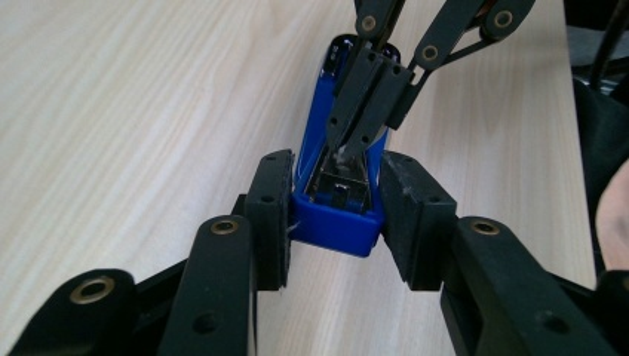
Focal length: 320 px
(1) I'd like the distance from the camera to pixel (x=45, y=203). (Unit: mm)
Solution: ~183 mm
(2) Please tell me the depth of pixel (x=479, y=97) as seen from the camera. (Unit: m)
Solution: ~0.247 m
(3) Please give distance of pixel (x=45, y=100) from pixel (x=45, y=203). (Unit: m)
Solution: ~0.080 m
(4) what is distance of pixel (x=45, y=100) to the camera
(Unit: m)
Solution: ~0.216 m
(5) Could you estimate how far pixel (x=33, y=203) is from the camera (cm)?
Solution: ~18.3 cm
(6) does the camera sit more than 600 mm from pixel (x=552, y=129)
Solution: no
